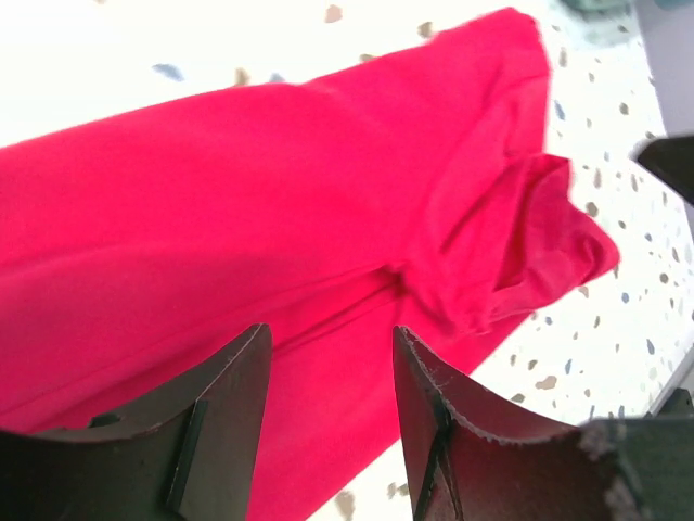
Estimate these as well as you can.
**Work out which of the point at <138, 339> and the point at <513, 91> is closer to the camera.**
the point at <138, 339>

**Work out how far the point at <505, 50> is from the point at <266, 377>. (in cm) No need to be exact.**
29 centimetres

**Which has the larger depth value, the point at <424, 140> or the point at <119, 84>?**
the point at <424, 140>

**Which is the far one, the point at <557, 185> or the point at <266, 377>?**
the point at <557, 185>

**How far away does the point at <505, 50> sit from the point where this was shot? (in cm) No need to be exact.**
30 centimetres

